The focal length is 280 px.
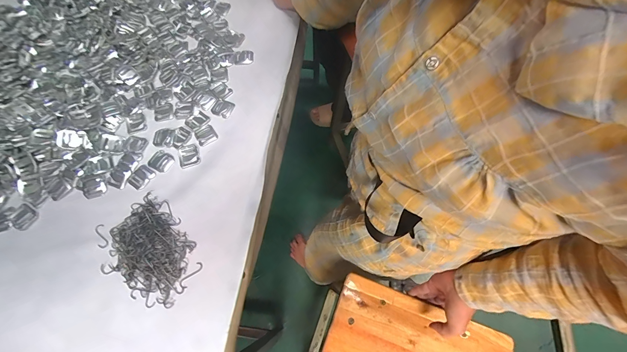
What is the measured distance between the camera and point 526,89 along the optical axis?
0.514ft

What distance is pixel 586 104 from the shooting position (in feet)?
0.42

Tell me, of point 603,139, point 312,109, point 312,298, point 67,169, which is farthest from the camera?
point 312,109

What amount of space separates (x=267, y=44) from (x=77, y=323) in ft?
1.68

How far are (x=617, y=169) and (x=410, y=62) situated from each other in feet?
0.47

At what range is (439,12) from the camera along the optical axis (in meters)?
0.20

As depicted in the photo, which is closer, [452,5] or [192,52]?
[452,5]

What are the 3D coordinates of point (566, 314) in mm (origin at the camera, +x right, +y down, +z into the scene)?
(270, 147, 301)

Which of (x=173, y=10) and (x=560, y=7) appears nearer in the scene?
(x=560, y=7)

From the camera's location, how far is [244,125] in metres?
0.46

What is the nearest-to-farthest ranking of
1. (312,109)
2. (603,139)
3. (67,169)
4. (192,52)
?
(603,139)
(67,169)
(192,52)
(312,109)

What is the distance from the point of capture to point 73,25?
53.5cm

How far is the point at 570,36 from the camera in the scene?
13.3cm

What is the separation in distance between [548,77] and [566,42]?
1.6 cm

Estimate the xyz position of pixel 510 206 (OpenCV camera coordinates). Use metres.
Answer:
(0.134, 0.021, 0.191)

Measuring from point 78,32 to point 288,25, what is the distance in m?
0.39

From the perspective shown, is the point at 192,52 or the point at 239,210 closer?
the point at 239,210

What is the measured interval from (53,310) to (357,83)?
18.73 inches

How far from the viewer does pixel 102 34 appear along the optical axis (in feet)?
1.70

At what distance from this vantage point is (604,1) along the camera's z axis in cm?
12.1

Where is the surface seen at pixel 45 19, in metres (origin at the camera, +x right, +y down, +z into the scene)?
(-0.508, -0.296, 0.534)

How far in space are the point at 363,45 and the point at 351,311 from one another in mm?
433

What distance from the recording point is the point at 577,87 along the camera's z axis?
0.429 feet
